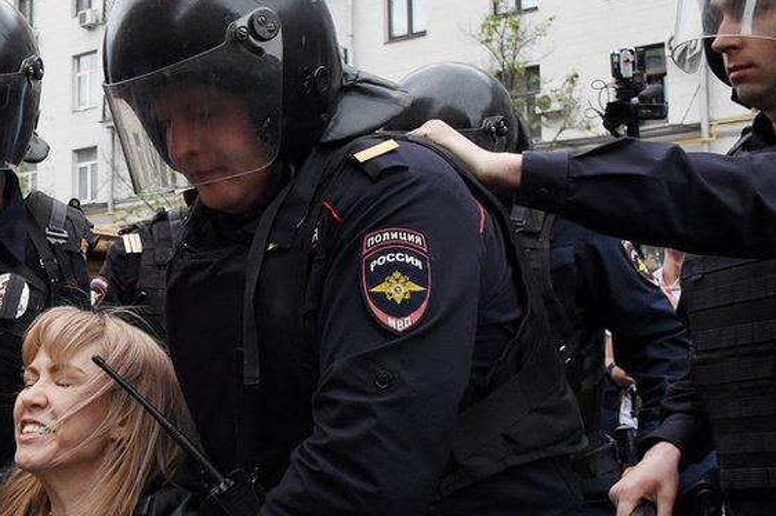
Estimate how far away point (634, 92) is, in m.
4.234
